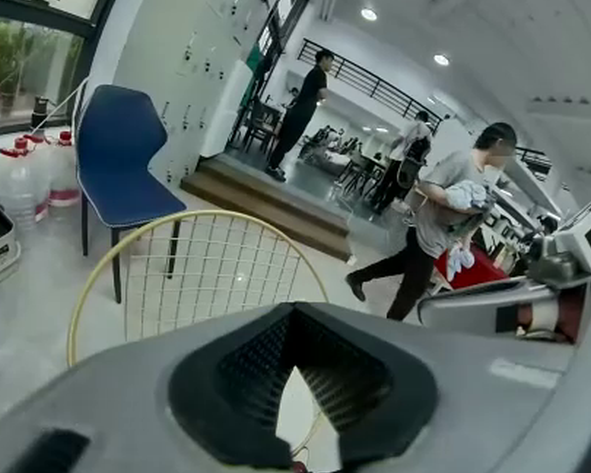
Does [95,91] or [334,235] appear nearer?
[95,91]

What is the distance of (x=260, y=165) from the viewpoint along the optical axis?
268.1 cm

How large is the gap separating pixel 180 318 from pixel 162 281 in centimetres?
23.2

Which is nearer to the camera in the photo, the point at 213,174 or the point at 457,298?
the point at 457,298

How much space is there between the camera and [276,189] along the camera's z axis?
8.001 ft

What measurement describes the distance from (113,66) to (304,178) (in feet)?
8.544

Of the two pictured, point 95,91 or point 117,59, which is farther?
point 117,59

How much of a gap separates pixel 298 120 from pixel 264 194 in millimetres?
936

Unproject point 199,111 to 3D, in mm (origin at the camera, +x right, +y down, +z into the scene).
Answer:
(-761, -962, 1461)

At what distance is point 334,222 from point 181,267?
169.4 centimetres

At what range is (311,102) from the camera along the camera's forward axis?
2147 mm

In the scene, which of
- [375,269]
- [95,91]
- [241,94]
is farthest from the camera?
[241,94]

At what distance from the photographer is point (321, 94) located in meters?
2.105

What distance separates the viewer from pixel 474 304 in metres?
0.137

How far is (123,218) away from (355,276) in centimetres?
169.0

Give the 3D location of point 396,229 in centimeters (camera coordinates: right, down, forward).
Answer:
(151.5, -6.9, 319.7)

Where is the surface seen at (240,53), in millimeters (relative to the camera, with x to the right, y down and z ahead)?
(-484, -1589, 1489)

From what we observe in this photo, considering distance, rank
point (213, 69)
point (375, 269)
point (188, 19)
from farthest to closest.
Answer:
1. point (375, 269)
2. point (213, 69)
3. point (188, 19)

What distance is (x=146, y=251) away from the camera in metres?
1.130

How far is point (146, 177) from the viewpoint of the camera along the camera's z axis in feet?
3.109

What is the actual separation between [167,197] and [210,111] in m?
1.183

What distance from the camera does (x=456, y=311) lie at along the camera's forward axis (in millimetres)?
147

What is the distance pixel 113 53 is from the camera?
805 mm
